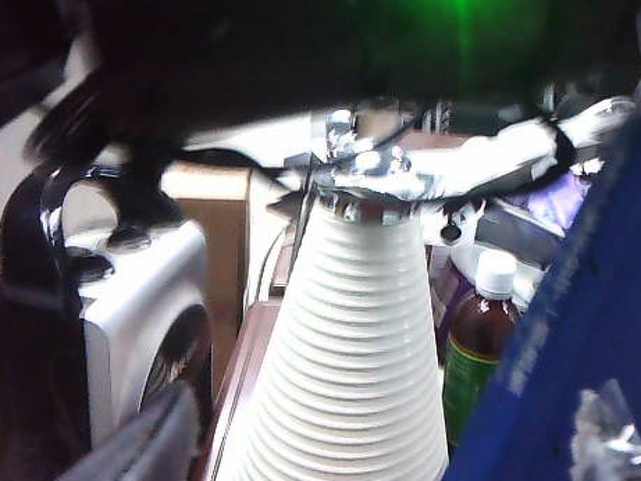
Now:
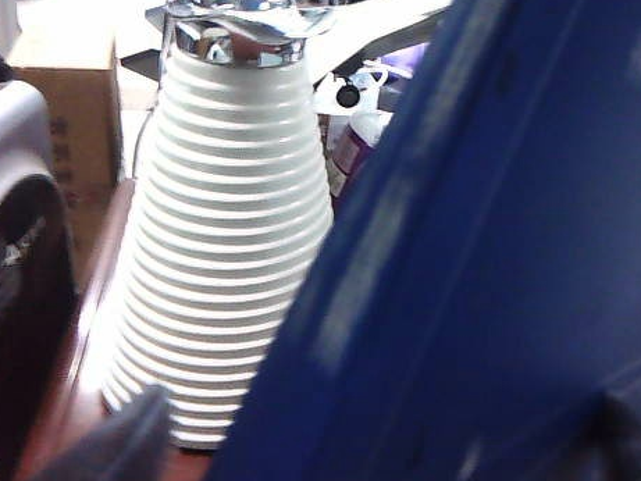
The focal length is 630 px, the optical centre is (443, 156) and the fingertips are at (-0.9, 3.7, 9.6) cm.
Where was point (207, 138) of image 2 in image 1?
[339, 282]
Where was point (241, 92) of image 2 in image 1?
[367, 245]
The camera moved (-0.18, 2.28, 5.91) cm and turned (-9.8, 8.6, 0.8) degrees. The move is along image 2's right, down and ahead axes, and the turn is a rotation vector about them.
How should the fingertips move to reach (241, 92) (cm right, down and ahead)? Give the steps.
Same point in image 1: (367, 245)
Lens distortion: small
With the camera's turn undone = (367, 245) rotated by (9.8, -8.6, -0.8) degrees = (270, 139)
Disparity in y = 139 - 92 = 47 px
Pixels from centre = 139 - 156 = -17 px
Depth = (focal length · move down - pixels from centre · move ahead) / disparity = (630 · 2.28 - (-17) · 5.91) / 47 = (1436.4 - (-100.47)) / 47 = 1536.87 / 47 = 32.7 cm
Right of the camera = (x - centre x) · depth / focal length = (241 - 443) · 32.7 / 630 = -10.5 cm
Down from the camera = (y - centre y) · depth / focal length = (92 - 156) · 32.7 / 630 = -3.3 cm
From the fingertips = (right, down, depth) - fingertips = (-10.5, -3.3, 32.7) - (-0.9, 3.7, 9.6) = (-9.6, -7.0, 23.1) cm
Between the fingers? no
